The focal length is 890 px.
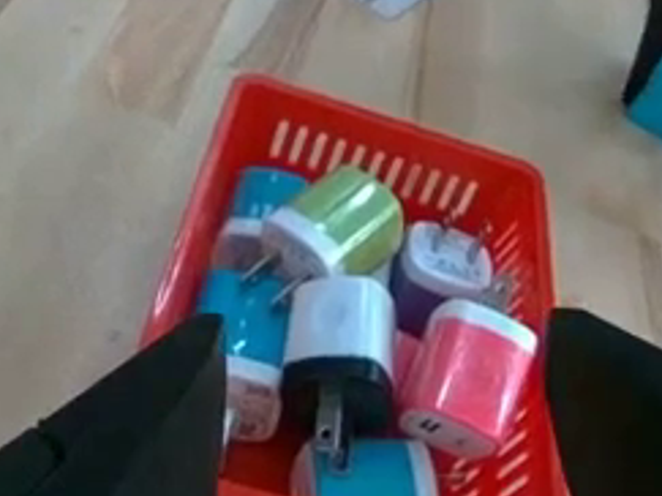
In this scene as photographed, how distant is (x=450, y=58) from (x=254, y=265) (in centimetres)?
21.4

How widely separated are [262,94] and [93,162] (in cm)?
7.7

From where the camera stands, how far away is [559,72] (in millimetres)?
476

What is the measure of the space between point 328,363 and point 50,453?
16.8 centimetres

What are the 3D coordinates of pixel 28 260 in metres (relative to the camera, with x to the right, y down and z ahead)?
(-0.101, 0.004, 0.297)

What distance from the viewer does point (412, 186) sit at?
32.1cm

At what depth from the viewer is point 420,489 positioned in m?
0.239

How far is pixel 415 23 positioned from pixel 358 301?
25.7cm

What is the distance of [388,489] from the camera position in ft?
0.777

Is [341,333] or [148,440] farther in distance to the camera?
[341,333]

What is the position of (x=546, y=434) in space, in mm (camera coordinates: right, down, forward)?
(57, 49, 237)

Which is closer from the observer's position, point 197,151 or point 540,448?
point 540,448

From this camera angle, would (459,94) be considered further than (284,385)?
Yes

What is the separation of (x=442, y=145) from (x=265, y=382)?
0.373 feet

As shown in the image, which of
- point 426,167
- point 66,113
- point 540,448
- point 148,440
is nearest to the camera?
point 148,440

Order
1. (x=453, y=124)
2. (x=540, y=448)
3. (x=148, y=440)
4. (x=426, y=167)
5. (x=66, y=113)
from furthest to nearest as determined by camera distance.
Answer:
1. (x=453, y=124)
2. (x=66, y=113)
3. (x=426, y=167)
4. (x=540, y=448)
5. (x=148, y=440)

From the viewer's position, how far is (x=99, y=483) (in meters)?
0.067

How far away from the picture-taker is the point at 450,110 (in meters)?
0.424

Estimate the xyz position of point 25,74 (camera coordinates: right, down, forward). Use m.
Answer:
(-0.123, -0.070, 0.353)

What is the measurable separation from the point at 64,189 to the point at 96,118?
4.1cm

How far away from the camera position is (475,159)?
1.025ft

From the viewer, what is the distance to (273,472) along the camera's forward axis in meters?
0.264

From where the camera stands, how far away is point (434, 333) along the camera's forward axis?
0.252 metres
